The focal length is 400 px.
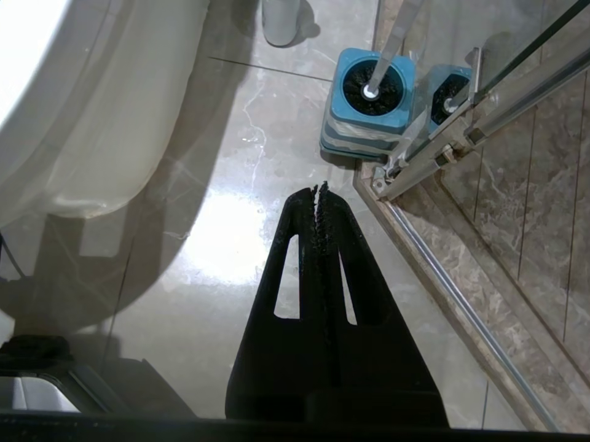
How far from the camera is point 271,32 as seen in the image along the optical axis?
0.617 meters

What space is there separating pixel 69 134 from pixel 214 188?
0.291 metres

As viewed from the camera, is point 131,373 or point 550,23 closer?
point 550,23

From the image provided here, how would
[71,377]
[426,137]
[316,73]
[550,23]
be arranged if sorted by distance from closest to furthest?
1. [550,23]
2. [71,377]
3. [426,137]
4. [316,73]

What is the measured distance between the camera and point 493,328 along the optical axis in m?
0.557

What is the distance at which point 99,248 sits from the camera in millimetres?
585

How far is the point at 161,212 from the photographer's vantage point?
59.8 cm

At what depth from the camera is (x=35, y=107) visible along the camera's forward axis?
254 mm

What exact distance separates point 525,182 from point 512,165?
3.2 cm

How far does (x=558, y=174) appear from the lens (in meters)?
0.625

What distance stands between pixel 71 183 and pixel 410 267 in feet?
1.563

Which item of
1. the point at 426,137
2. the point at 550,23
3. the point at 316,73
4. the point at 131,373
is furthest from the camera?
the point at 316,73

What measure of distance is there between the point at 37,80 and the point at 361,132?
371 millimetres

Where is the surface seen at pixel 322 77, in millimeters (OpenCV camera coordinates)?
(44, -239, 658)

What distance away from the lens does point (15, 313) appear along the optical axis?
0.561 metres

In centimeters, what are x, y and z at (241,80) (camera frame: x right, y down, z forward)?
(-9.0, -22.9, 63.6)

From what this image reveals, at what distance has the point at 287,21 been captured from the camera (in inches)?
23.32

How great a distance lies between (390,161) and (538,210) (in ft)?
0.814

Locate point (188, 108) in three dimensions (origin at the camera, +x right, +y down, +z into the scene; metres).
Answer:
(-0.171, -0.180, 0.620)

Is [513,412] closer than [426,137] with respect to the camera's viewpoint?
No

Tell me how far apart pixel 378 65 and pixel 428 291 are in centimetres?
33.9

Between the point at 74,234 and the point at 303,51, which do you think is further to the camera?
the point at 303,51

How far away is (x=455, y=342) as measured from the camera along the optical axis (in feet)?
1.957
